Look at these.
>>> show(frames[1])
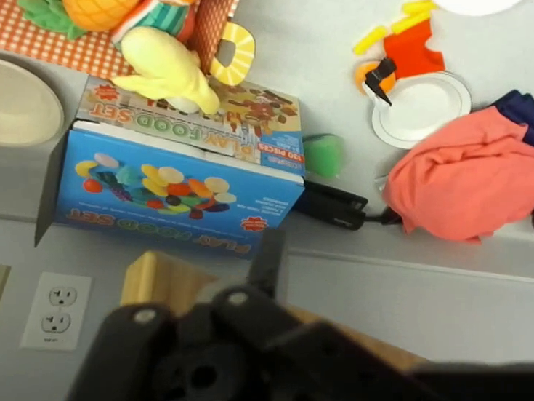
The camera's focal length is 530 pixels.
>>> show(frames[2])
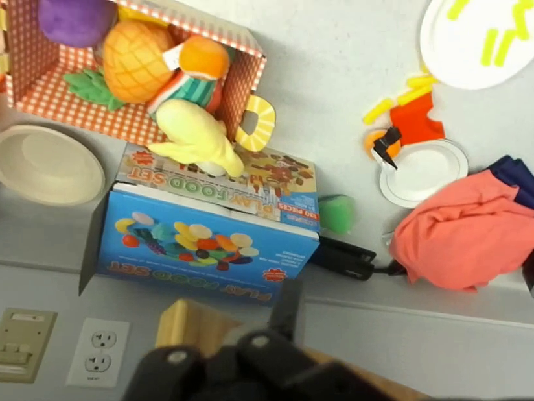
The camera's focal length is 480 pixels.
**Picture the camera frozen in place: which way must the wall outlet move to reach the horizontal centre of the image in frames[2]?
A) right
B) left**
A

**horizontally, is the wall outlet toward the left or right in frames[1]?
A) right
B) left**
B

